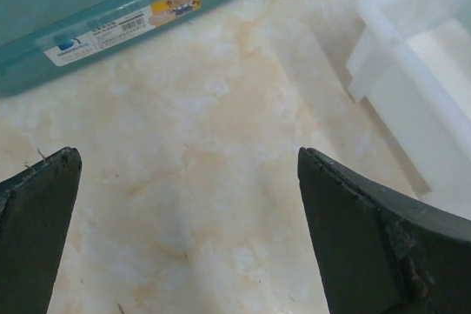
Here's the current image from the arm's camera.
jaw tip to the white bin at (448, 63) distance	24.6 cm
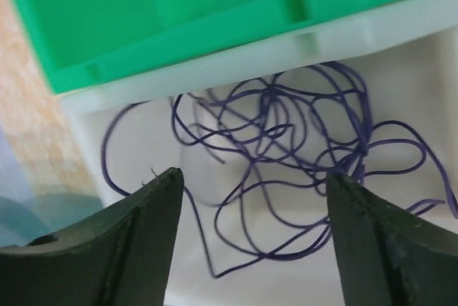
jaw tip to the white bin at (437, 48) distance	9.7 cm
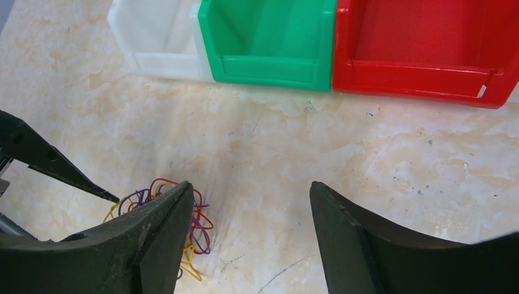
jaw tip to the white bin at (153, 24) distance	28.1 cm
